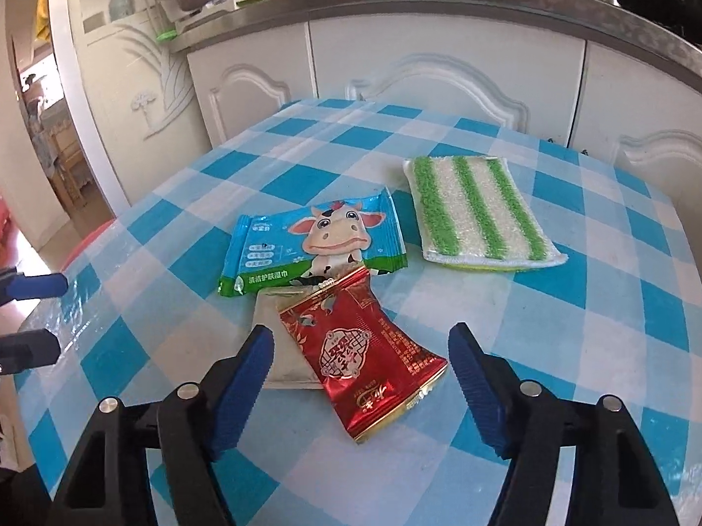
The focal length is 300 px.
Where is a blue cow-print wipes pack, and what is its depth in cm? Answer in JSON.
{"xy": [301, 246], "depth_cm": 19.1}
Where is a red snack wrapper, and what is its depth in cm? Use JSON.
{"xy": [372, 371], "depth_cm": 12.3}
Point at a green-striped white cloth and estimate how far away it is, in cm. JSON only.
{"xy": [476, 220], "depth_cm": 18.9}
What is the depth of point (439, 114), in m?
0.39
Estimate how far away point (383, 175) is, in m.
0.28
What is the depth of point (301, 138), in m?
0.35
